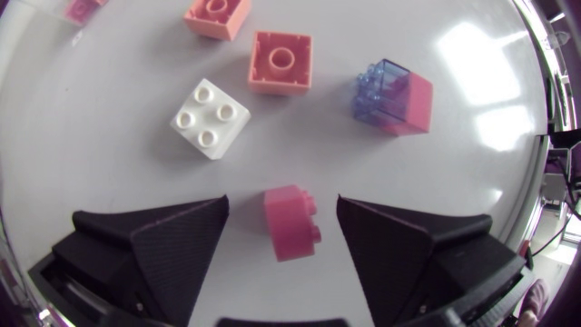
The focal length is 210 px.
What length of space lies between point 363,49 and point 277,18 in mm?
63

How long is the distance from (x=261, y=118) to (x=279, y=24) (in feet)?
0.221

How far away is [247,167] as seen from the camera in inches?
4.69

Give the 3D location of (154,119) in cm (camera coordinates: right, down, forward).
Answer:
(-8.4, -1.9, 11.6)

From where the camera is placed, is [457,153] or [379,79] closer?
[379,79]

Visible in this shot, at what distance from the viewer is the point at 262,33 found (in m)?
0.099

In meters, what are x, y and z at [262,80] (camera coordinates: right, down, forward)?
(-0.010, -0.034, 0.099)

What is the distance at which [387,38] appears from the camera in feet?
0.412

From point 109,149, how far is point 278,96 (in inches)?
5.14

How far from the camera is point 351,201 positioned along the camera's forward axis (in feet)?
0.301

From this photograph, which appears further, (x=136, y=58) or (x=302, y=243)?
(x=136, y=58)

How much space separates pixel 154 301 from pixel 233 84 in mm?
116

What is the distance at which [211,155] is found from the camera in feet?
0.328

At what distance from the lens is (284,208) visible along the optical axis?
89mm

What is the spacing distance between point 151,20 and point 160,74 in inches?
2.20

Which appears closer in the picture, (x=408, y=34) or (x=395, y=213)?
(x=395, y=213)

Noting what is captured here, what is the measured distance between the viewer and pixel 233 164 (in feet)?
0.389

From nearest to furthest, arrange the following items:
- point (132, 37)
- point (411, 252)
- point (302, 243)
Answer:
1. point (411, 252)
2. point (302, 243)
3. point (132, 37)

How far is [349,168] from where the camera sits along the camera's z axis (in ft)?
0.401

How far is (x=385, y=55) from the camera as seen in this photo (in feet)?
0.410

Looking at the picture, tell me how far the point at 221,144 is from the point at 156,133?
0.054 m

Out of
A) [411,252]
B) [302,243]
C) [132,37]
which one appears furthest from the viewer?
[132,37]

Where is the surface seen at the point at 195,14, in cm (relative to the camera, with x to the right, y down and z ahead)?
(-5.4, -8.4, 10.1)
